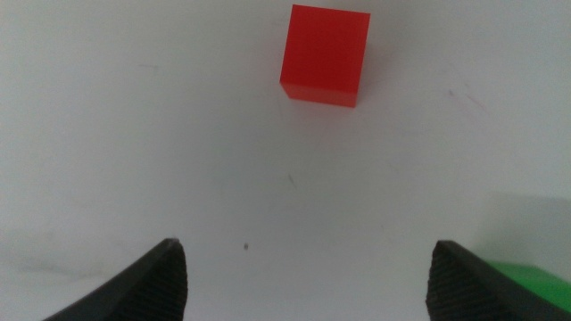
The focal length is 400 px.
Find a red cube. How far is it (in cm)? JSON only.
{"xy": [324, 54], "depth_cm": 24.5}
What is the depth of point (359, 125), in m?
0.287
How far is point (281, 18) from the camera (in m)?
0.299
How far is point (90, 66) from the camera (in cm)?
31.6
